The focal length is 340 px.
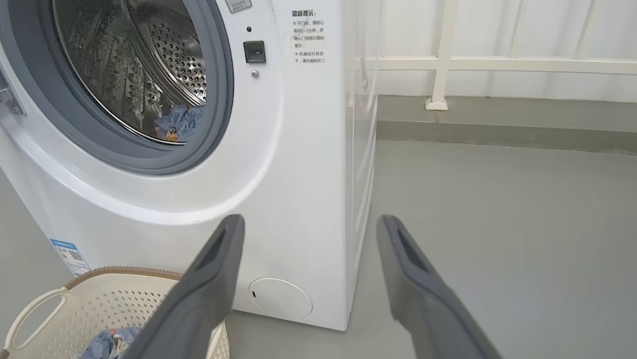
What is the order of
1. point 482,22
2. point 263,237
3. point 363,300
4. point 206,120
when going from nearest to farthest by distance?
point 206,120 → point 263,237 → point 363,300 → point 482,22

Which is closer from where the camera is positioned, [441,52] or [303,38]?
[303,38]

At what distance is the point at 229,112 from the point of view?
36.9 centimetres

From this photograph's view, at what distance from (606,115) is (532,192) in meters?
0.39

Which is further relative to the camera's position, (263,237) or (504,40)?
(504,40)

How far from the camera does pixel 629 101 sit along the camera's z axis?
3.224 feet

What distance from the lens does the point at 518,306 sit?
55.8 cm

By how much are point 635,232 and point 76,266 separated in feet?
3.53

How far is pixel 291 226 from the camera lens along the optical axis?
41.6cm

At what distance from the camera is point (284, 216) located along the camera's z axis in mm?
410

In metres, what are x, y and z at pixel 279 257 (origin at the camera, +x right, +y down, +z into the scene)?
(-0.053, 0.106, 0.454)

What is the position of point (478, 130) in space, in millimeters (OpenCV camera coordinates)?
(439, -135, 945)

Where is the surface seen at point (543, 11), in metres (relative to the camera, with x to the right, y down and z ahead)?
(0.589, -0.440, 0.879)

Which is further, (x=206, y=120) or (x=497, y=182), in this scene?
(x=497, y=182)

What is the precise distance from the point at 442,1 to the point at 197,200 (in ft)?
2.76

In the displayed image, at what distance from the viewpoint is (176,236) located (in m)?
0.48

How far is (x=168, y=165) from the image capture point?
1.401 ft

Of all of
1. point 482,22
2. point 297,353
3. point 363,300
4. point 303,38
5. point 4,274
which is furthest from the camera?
point 482,22

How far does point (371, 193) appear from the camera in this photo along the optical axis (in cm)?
78.3

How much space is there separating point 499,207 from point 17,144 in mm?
890

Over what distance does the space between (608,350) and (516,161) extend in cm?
49.3

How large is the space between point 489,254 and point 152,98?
0.72 metres

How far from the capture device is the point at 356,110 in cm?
37.9
